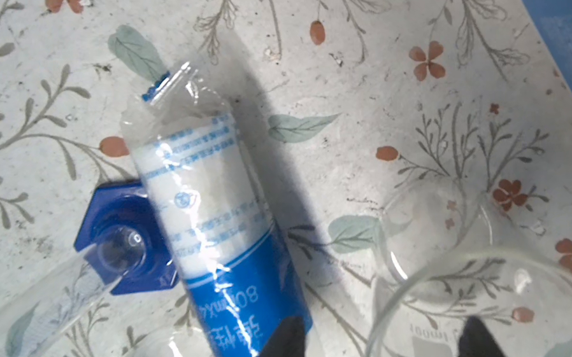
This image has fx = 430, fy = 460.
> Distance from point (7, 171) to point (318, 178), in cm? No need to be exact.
11 centimetres
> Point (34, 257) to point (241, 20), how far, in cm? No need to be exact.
11 centimetres
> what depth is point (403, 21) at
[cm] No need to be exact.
15 centimetres
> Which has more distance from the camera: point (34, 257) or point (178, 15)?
point (34, 257)
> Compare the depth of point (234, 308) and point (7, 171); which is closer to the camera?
point (234, 308)
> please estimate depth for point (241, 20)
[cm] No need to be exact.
16 centimetres
